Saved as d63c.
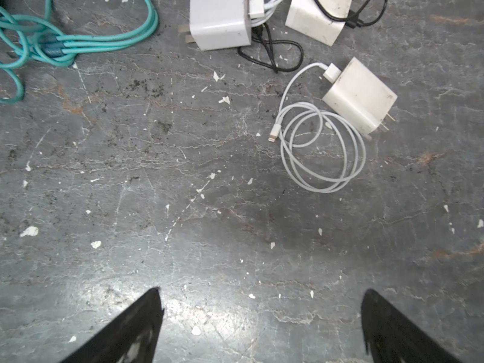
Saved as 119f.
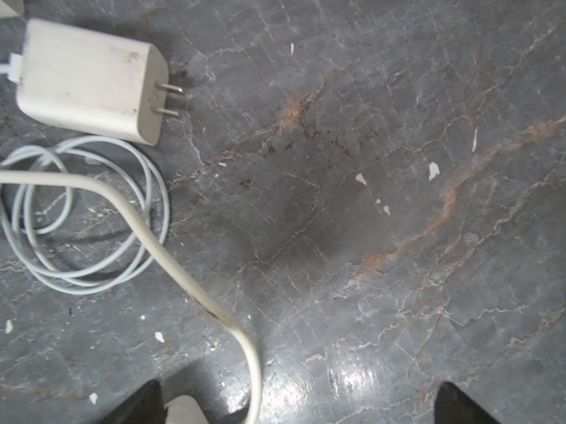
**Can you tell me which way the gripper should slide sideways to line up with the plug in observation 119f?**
left

